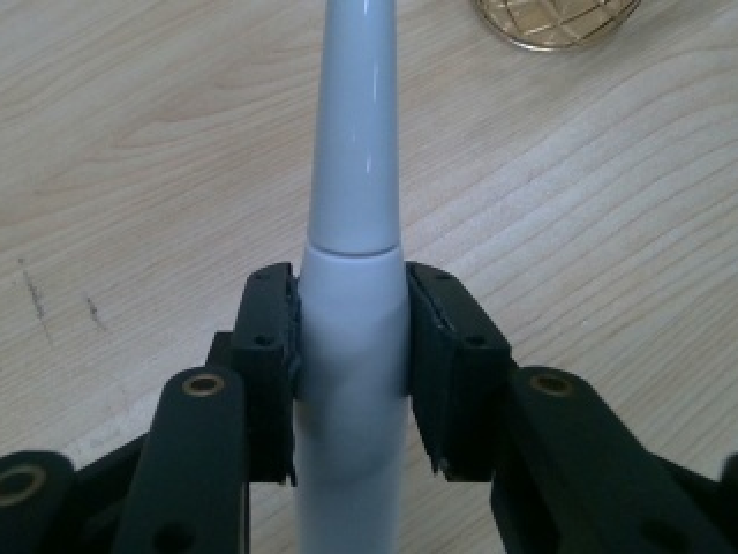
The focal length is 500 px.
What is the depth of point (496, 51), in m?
0.216
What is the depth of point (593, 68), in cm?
20.9
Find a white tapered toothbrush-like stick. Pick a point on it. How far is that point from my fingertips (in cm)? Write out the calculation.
Where the fingertips would meet: pixel (340, 310), depth ≈ 11.4 cm
White tapered toothbrush-like stick: pixel (349, 409), depth ≈ 9.5 cm
Ahead = object depth - fingertip depth = 9.5 - 11.4 = -1.9 cm
Right of the fingertips ≈ 0.0 cm
Down from the fingertips ≈ 1.8 cm
Distance = sqrt(ahead^2 + right^2 + down^2) = sqrt((-1.9)^2 + 0.0^2 + 1.8^2) = 2.6 cm
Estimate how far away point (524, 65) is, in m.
0.213
